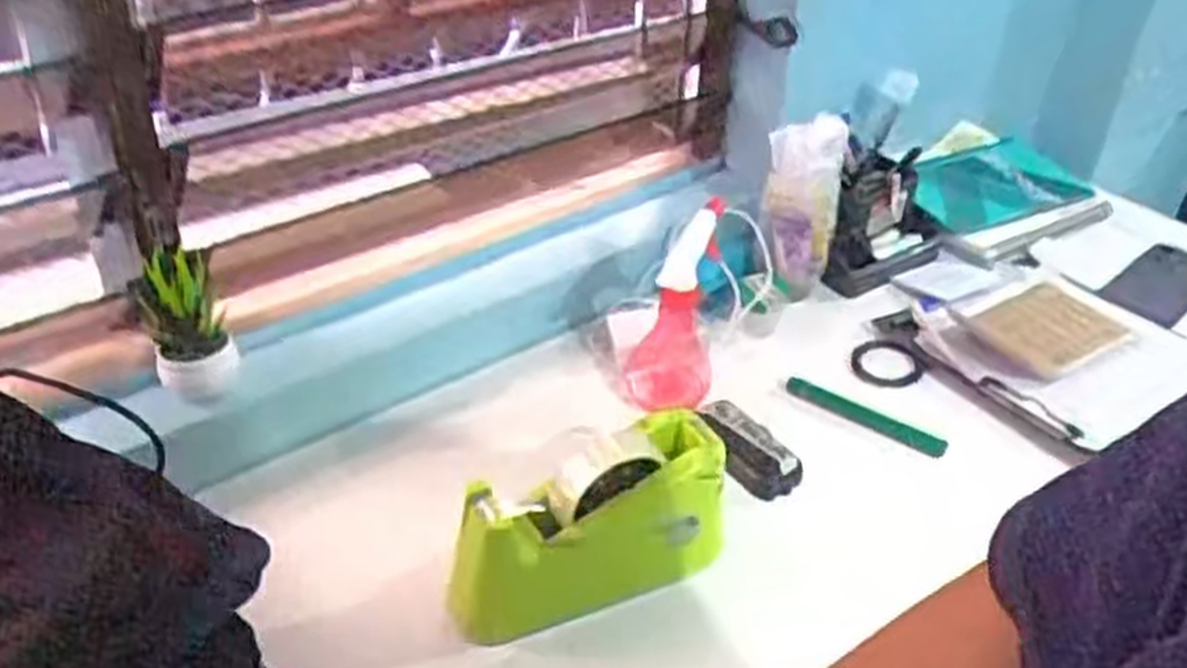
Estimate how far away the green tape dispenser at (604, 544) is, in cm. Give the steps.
Edges: (448, 581), (725, 477)
True size ≈ 20.6 cm
Size in the image = √((725 - 448)² + (581 - 477)²) = 296 px
Focal length ≈ 1050 px
Distance = focal length · true size / size in the image = 1050 · 20.6 / 296 = 73.1 cm
